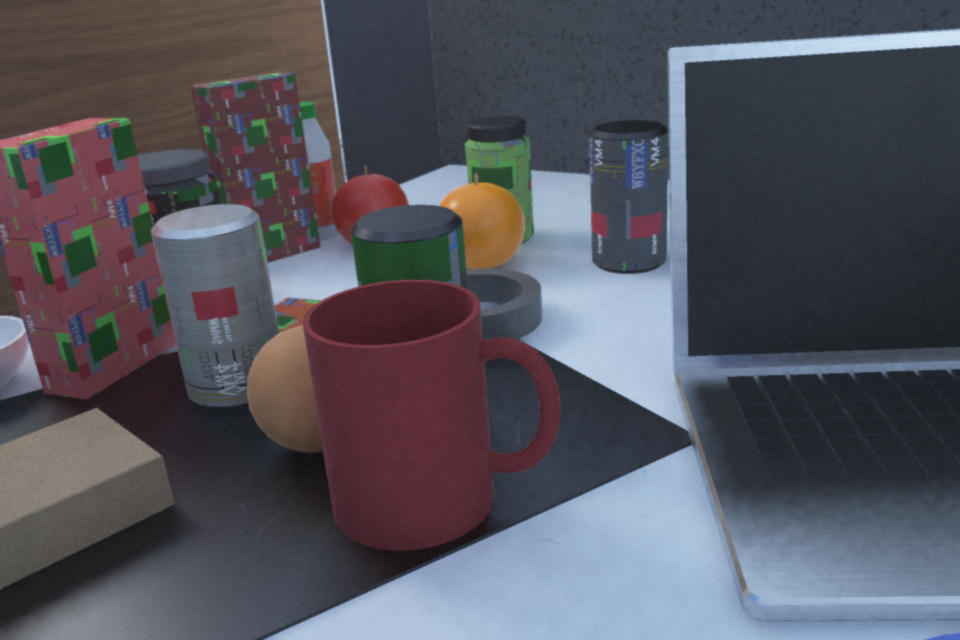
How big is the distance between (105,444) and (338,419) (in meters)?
0.156

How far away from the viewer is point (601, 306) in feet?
2.259

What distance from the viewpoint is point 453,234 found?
49.5 centimetres

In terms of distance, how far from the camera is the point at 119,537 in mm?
442

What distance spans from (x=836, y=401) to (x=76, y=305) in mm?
485

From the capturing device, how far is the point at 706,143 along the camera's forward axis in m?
0.523

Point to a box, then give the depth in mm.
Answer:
[261, 156], 819 mm

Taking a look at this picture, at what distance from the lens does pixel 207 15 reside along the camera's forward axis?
108.4 cm

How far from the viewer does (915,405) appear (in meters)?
0.487

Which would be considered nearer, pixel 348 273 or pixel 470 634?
pixel 470 634

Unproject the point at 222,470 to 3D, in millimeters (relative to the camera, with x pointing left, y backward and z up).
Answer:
(147, -496, -86)

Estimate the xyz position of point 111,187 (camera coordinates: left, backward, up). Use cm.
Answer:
(25.4, -59.7, 9.1)

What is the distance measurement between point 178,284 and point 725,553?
0.350 m

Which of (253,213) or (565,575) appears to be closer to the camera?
(565,575)

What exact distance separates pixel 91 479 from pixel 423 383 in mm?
186

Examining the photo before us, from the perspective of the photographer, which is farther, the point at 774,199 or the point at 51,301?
the point at 51,301

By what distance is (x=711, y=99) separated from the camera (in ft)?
1.701

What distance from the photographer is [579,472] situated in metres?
0.468
